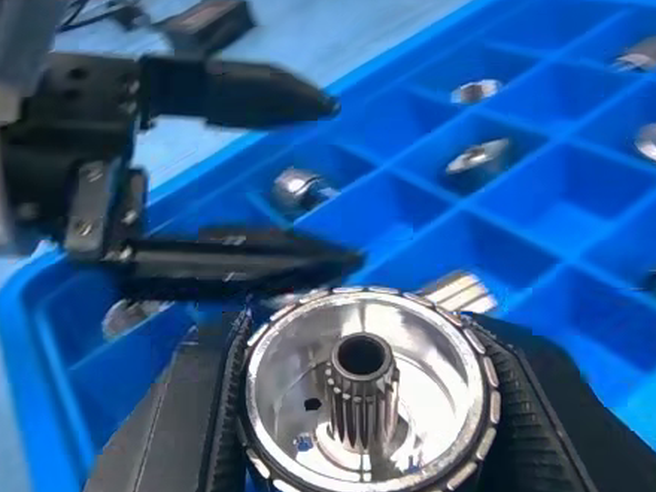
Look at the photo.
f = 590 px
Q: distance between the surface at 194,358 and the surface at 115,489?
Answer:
I get 2.2 cm.
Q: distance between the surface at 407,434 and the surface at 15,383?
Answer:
I get 16.9 cm.
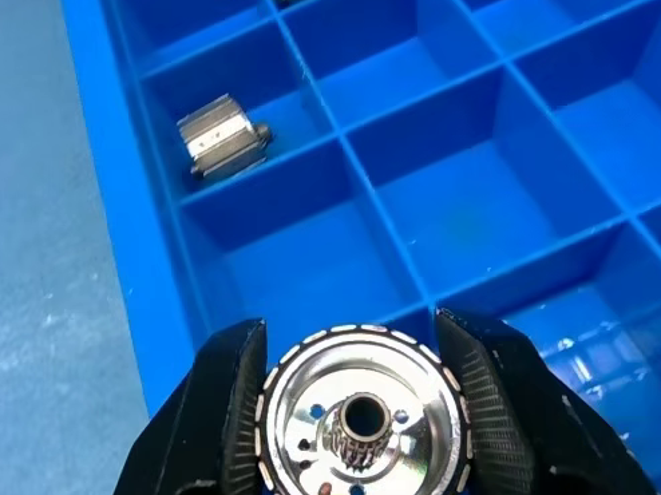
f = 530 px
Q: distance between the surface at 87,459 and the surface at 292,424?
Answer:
I get 12.5 cm.
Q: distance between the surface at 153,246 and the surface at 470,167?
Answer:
I get 10.9 cm.
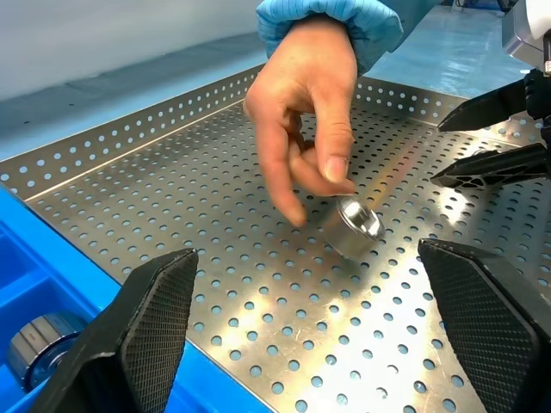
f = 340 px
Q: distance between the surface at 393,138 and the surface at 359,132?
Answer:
I get 4.3 cm.
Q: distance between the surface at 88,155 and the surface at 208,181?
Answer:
I get 13.5 cm.
